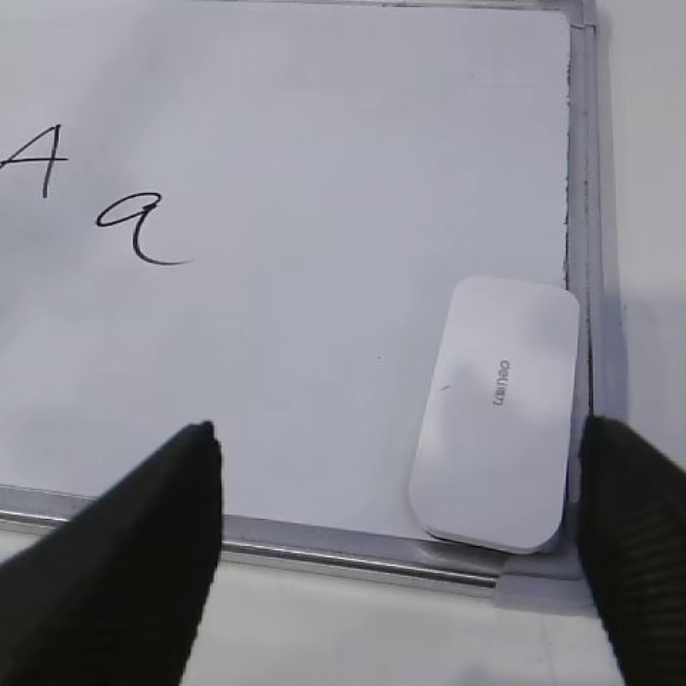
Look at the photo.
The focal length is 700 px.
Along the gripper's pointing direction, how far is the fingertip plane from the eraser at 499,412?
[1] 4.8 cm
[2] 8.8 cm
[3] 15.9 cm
3
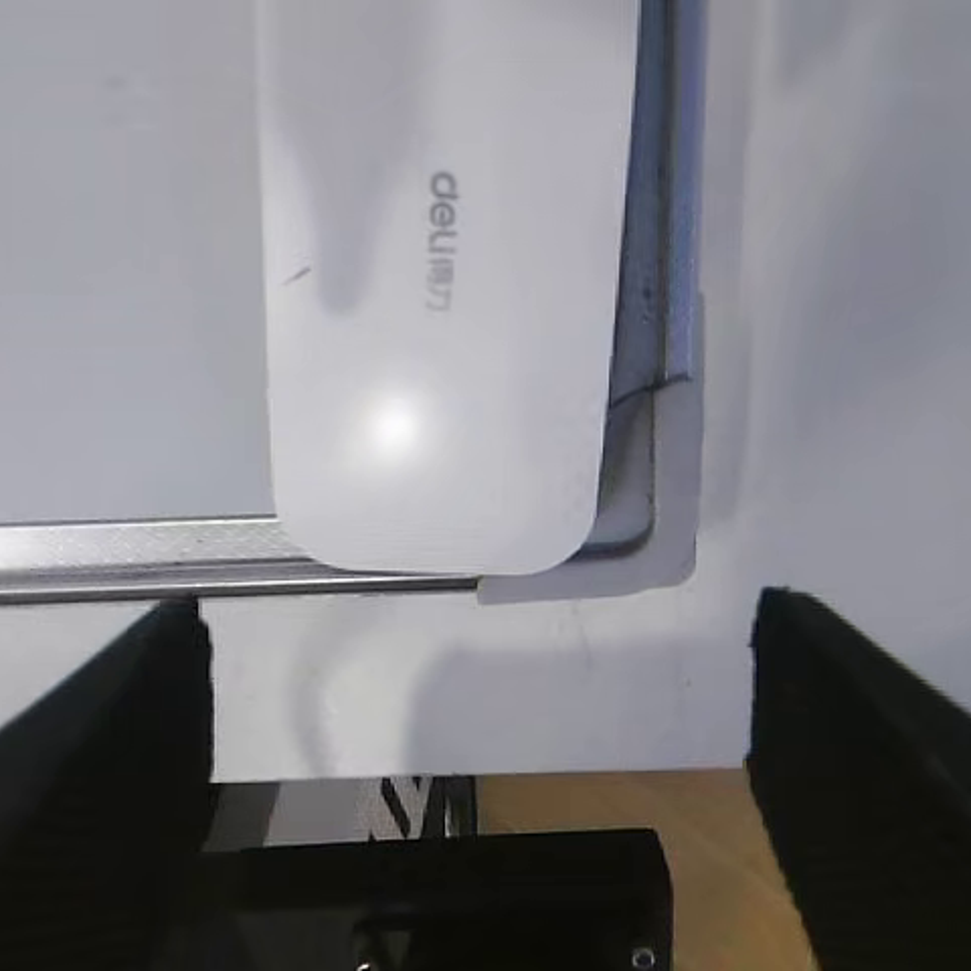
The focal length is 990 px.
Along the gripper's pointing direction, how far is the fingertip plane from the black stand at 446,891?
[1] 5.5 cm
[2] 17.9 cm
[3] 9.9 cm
3
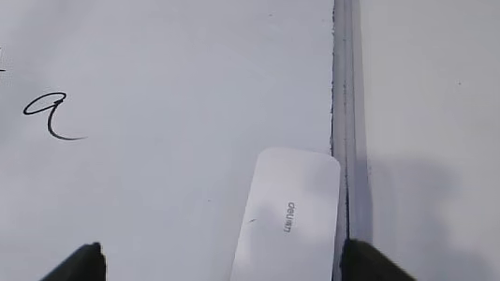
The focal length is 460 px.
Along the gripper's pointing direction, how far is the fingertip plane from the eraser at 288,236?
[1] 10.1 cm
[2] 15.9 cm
2
